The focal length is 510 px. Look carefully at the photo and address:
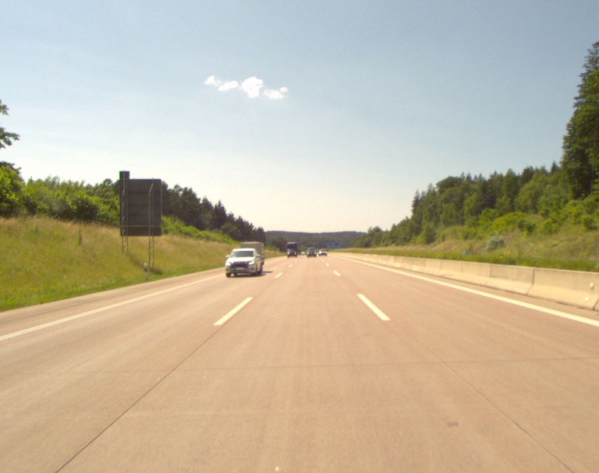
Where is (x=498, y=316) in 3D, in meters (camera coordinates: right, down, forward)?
(4.49, 1.81, 11.42)

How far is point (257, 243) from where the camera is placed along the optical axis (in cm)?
3559

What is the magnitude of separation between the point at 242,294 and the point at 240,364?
1143 cm

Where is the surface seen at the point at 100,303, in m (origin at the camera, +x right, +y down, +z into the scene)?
(-6.67, 2.28, 17.30)

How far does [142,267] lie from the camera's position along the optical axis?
36.1 metres

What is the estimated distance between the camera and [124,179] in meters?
40.3

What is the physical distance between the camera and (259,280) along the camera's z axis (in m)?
26.6

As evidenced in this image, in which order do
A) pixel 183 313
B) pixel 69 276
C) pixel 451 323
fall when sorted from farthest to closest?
pixel 69 276, pixel 183 313, pixel 451 323

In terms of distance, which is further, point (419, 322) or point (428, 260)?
point (428, 260)

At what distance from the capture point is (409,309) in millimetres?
12953

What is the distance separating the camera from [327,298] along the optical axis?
16.5 metres

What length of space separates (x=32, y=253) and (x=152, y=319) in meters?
18.0

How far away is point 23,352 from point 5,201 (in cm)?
2775

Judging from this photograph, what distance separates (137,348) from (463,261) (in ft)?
54.1

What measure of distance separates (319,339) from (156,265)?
112ft

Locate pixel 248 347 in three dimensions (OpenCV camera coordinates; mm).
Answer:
(-875, 1912, 8698)

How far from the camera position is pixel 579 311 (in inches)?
455

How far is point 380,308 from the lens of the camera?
1340cm

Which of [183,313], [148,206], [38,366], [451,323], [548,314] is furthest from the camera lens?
[148,206]

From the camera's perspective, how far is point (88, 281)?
26.8 metres

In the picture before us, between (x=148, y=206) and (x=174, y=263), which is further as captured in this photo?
(x=174, y=263)

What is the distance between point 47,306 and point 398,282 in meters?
13.7
